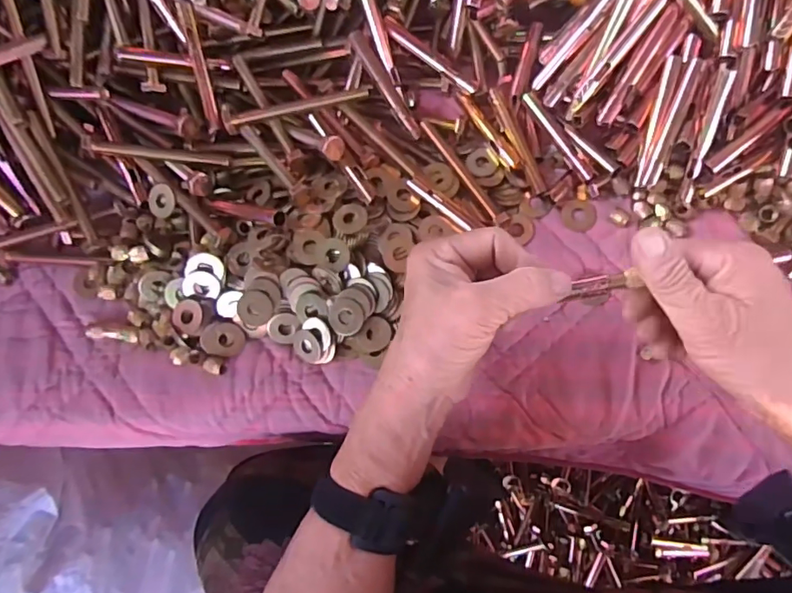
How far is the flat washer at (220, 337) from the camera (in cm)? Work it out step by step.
Endpoints: (199, 339), (246, 339)
Real size ≈ 3.4 cm
Size in the image = 246 - 199 = 47 px
Focal length ≈ 530 px
Depth = focal length * real size / size in the image = 530 * 3.4 / 47 = 38.3 cm
